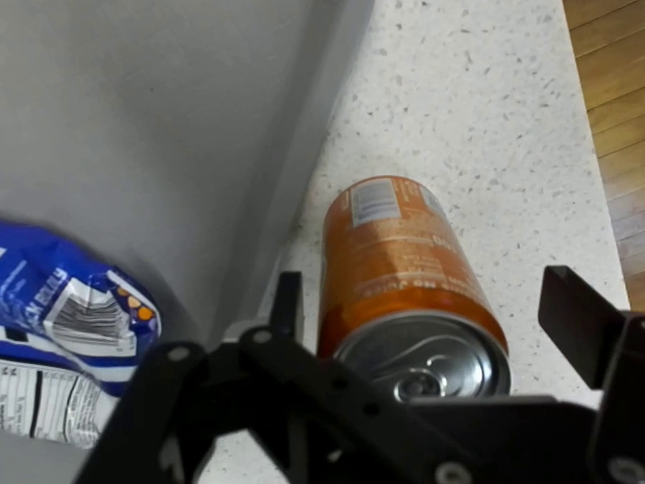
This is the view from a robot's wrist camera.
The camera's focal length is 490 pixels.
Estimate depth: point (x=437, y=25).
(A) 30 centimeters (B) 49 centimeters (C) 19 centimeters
C

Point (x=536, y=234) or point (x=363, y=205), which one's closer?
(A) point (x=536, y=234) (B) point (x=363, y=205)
B

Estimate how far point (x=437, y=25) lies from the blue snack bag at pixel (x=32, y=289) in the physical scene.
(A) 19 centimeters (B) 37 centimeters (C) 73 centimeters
A

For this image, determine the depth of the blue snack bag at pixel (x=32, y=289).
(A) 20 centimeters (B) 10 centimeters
A

